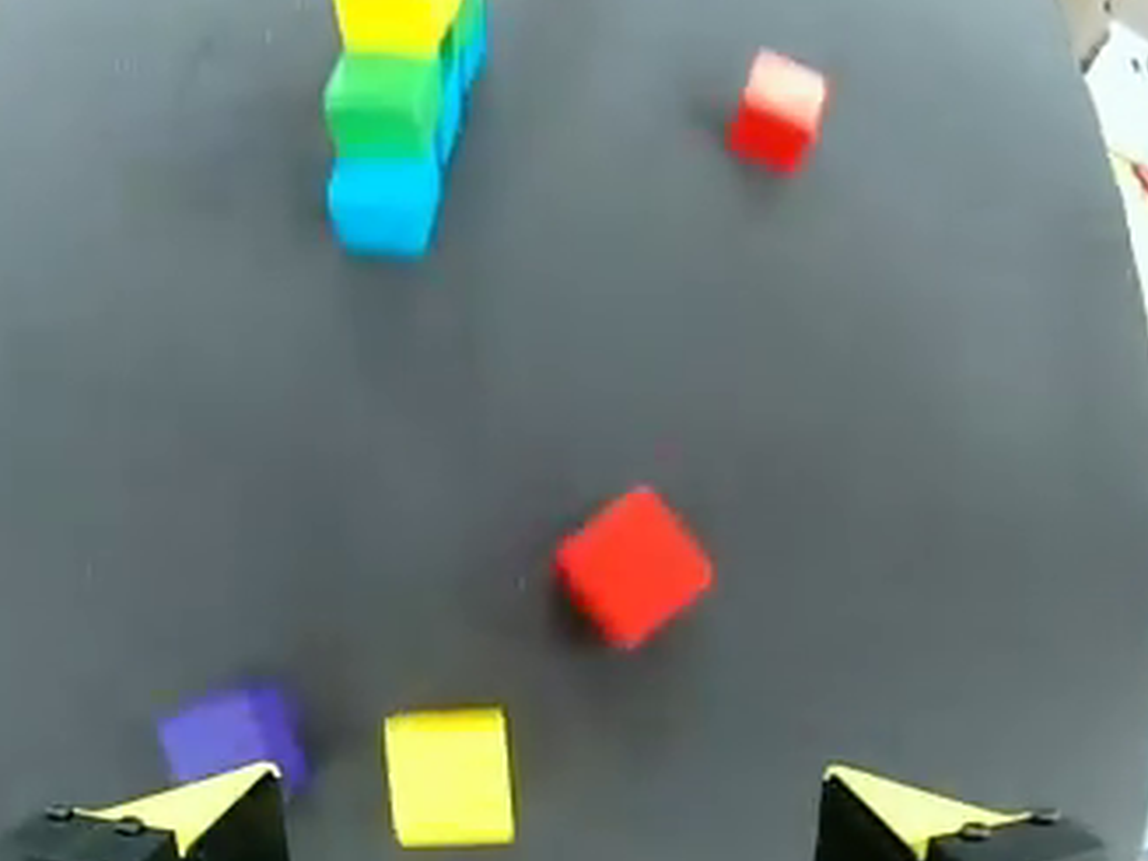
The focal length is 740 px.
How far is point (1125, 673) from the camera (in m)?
0.226
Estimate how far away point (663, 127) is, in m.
0.264
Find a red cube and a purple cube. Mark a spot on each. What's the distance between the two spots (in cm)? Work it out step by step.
Red cube: pixel (628, 565), depth ≈ 19.7 cm
Purple cube: pixel (229, 729), depth ≈ 18.1 cm
Gap across the image ≈ 11.7 cm
Depth gap = 19.7 - 18.1 = 1.6 cm
Distance = √(gap across the image² + depth gap²) = √(11.7² + 1.6²) = 11.8 cm
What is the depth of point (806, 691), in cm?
21.9
